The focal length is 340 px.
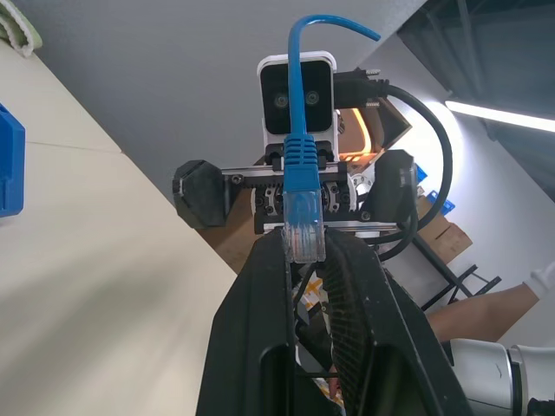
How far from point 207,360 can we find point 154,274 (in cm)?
36.7

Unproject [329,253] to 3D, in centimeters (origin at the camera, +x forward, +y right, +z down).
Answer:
(9.1, 1.4, 1.2)

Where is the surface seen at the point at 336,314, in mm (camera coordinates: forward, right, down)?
(79, 14, 24)

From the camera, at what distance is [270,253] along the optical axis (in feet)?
0.269

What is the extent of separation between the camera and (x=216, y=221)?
0.188 meters

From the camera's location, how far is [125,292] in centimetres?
33.5

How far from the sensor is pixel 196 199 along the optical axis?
0.163 meters

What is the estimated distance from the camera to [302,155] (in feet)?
0.364

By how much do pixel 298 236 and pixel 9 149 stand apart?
26.1 cm

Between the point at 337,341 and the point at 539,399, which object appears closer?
the point at 337,341

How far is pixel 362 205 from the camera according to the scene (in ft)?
0.600

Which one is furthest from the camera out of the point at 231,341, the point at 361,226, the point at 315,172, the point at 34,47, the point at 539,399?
the point at 34,47

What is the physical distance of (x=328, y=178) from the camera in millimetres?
189

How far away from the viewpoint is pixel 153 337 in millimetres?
321

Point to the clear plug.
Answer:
[303, 229]

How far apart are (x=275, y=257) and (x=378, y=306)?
0.026 metres

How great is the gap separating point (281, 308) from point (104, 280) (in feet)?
1.024
